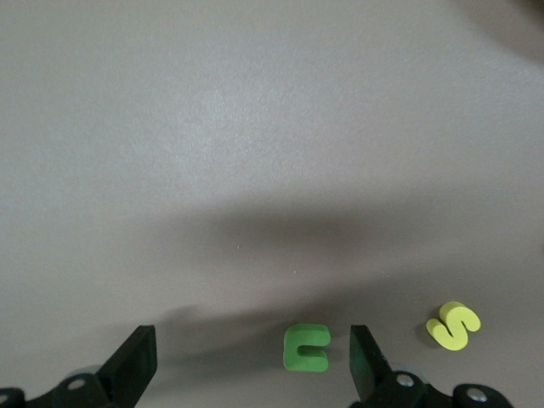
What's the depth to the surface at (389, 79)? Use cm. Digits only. 16.7
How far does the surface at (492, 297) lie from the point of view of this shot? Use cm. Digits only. 17.8
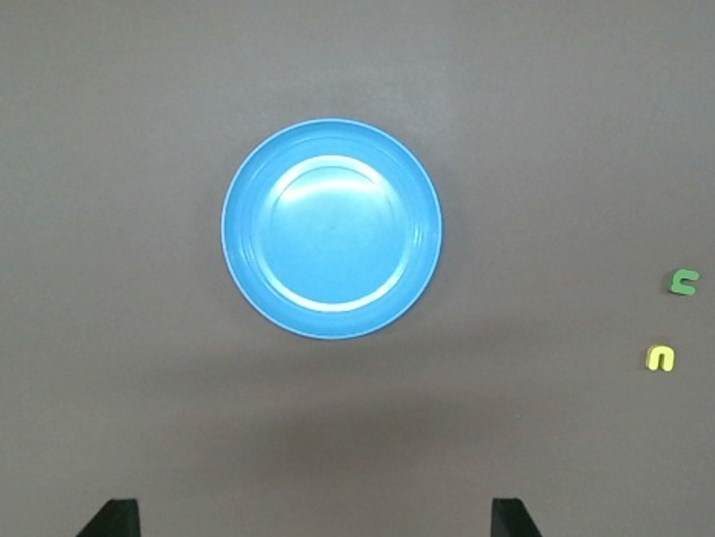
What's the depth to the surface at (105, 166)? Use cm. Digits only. 55.1
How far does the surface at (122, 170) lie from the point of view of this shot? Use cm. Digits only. 55.1
